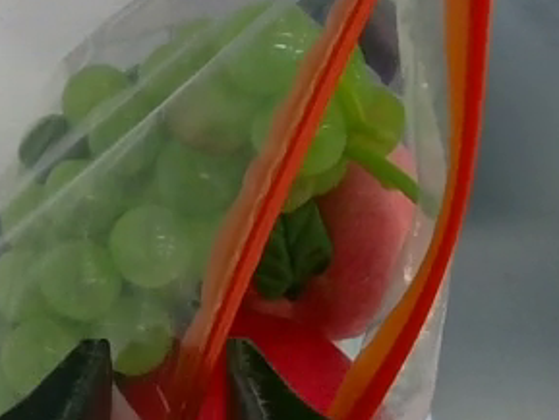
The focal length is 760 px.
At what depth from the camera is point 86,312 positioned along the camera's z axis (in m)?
0.15

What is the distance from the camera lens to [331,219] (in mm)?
163

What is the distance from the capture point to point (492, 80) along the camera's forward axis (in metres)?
0.66

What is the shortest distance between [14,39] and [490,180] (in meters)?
0.35

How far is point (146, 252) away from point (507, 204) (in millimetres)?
464

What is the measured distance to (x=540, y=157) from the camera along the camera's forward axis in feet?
2.05

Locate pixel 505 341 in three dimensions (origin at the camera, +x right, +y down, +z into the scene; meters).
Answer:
(0.140, 0.083, 0.495)

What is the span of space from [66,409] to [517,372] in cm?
42.8

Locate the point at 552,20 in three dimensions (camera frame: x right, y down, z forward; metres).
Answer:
(0.248, -0.173, 0.756)

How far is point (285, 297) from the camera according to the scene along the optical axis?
16.5cm

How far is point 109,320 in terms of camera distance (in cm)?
15.3

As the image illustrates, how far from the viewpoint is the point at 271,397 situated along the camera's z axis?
113 millimetres

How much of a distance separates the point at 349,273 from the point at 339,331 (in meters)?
0.01

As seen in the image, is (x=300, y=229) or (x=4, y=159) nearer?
(x=300, y=229)

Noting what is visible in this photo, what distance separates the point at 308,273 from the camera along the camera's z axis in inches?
6.49

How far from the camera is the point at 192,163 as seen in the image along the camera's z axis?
0.15m

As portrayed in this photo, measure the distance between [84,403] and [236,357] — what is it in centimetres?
3.5

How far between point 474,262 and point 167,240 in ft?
1.33

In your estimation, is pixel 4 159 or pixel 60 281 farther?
pixel 4 159

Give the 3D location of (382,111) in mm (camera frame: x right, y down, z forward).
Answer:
(19, -18, 150)
